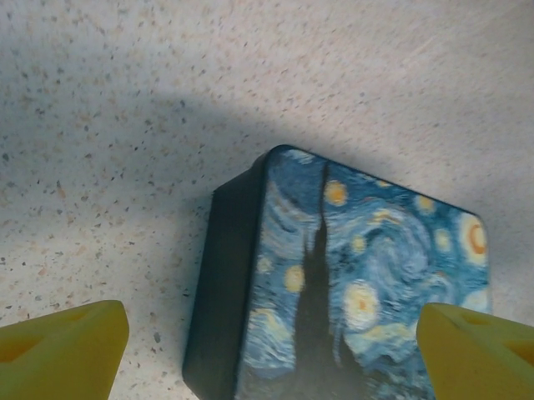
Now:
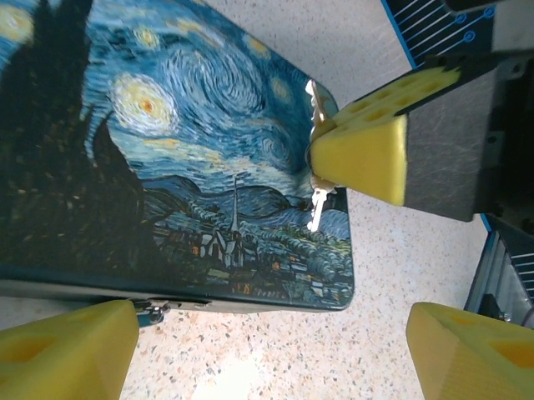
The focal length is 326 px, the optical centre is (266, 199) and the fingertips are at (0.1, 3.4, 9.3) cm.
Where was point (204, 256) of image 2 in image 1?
out of view
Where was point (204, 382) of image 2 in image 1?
out of view
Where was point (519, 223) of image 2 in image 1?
out of view
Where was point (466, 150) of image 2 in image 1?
out of view
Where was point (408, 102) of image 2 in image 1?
out of view
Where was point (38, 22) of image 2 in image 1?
[305, 269]
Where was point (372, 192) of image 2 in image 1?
out of view
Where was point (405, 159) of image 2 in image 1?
out of view
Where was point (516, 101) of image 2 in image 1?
out of view
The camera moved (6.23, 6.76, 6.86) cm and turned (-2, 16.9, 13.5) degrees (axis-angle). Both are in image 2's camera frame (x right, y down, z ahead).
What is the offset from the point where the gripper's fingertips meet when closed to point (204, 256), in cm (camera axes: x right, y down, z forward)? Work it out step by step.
Match in image 1: out of view, so can't triangulate
Estimated depth ≈ 10.8 cm
Right of the camera = (x − centre x) × depth ÷ focal length = (204 − 266) × 10.8 ÷ 326 = -2.1 cm
Down from the camera = (y − centre y) × depth ÷ focal length = (256 − 199) × 10.8 ÷ 326 = 1.9 cm
From the fingertips = (right, down, depth) − fingertips = (-2.1, 1.9, 10.8) − (0.1, 3.4, 9.3) = (-2.2, -1.5, 1.5) cm
Would the fingertips close on that exact spot? no
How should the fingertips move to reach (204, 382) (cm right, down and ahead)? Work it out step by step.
Match in image 1: out of view, so can't triangulate
Estimated depth ≈ 17.1 cm
Right of the camera = (x − centre x) × depth ÷ focal length = (204 − 266) × 17.1 ÷ 326 = -3.3 cm
Down from the camera = (y − centre y) × depth ÷ focal length = (382 − 199) × 17.1 ÷ 326 = 9.6 cm
From the fingertips = (right, down, depth) − fingertips = (-3.3, 9.6, 17.1) − (0.1, 3.4, 9.3) = (-3.4, 6.2, 7.8) cm
Would the fingertips close on that exact spot? no
